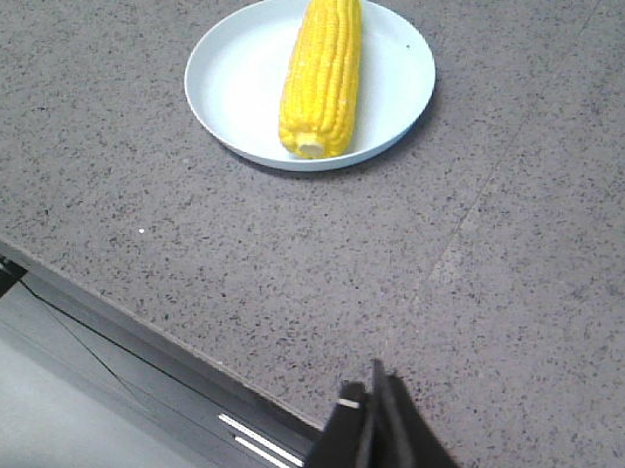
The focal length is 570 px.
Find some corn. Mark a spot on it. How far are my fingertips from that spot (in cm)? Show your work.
Where the fingertips would meet: at (379, 425), depth ≈ 11.7 cm
Corn: at (320, 90), depth ≈ 37.6 cm
Ahead = object depth - fingertip depth = 37.6 - 11.7 = 25.9 cm
Right of the fingertips ≈ -3.2 cm
Down from the fingertips ≈ -14.7 cm
Distance = √(ahead² + right² + down²) = √(25.9² + (-3.2)² + (-14.7)²) = 30.0 cm
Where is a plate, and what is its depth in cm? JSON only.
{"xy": [237, 64], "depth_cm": 45.5}
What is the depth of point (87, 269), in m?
0.358
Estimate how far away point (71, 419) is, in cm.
99.0
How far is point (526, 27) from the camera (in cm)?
48.8
